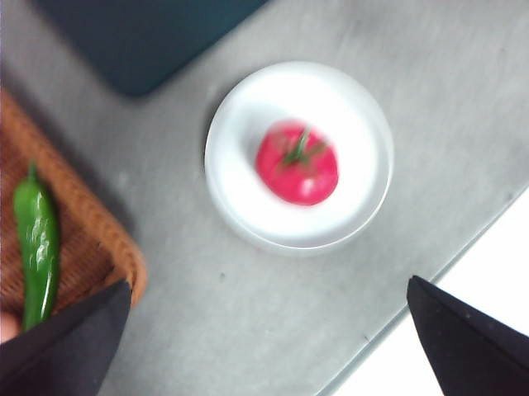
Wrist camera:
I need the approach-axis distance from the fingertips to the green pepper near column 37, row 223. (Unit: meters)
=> I'd say 0.191 m.
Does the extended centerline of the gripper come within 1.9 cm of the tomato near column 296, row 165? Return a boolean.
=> False
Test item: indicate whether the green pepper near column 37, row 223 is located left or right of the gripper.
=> Pretty sure it's left.
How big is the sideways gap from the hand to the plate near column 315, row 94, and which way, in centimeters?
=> Roughly 4.5 cm to the right for the plate near column 315, row 94.
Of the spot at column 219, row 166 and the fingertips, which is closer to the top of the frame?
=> The spot at column 219, row 166 is nearer the top of the frame than the fingertips.
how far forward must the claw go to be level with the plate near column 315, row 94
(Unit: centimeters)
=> That'd be 29.6 cm.
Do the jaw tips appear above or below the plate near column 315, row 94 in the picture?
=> In the picture, the jaw tips are below the plate near column 315, row 94.
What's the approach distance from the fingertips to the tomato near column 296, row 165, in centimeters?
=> The tomato near column 296, row 165 is 22.4 cm ahead.
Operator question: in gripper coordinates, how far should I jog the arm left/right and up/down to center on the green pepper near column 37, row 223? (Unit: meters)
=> The in-plane displacement from the gripper axis to the green pepper near column 37, row 223 amounts to 0.201 m to the left and 0.062 m down.
